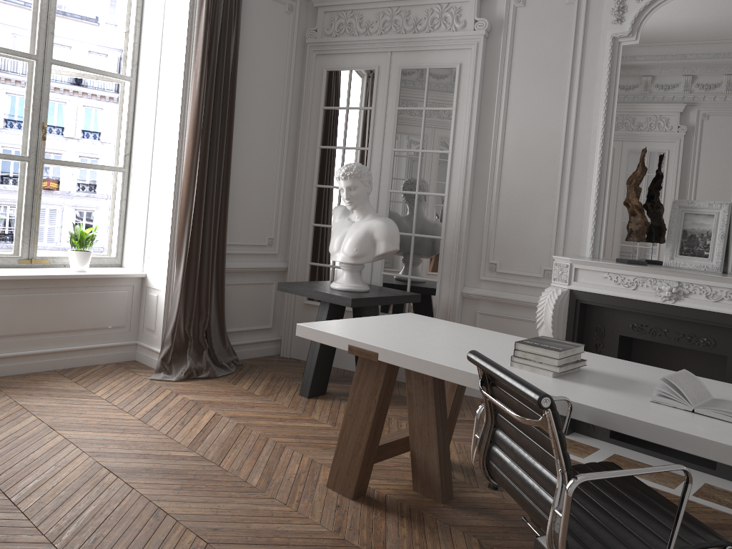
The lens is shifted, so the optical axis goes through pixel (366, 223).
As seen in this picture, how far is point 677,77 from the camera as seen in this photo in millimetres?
4059

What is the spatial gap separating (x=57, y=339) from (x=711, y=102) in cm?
467

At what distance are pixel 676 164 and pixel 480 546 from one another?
2.70 m

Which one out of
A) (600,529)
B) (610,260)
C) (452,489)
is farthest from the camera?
(610,260)

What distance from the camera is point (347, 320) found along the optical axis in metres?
3.30

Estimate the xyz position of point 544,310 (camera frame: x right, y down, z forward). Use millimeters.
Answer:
(1152, 564, 4080)

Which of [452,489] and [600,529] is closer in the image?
[600,529]

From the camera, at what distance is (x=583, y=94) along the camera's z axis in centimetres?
450

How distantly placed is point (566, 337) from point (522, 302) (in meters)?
0.58

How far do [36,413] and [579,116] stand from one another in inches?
157

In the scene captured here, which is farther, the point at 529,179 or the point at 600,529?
the point at 529,179

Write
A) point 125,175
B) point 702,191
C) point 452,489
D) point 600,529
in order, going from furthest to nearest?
1. point 125,175
2. point 702,191
3. point 452,489
4. point 600,529

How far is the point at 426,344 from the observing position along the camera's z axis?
2.87 m

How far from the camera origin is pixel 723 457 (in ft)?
6.00

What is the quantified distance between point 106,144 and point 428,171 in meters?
4.62

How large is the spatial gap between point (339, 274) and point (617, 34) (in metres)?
2.76

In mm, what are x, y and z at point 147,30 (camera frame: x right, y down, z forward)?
(-1752, -1547, 5069)

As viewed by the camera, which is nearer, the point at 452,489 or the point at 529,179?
the point at 452,489

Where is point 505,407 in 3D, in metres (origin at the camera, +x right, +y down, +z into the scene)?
(0.38, 0.50, 1.71)

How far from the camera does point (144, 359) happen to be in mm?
4875

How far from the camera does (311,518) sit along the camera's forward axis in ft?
8.84

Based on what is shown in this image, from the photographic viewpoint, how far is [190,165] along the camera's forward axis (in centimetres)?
468

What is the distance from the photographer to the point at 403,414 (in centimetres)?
420
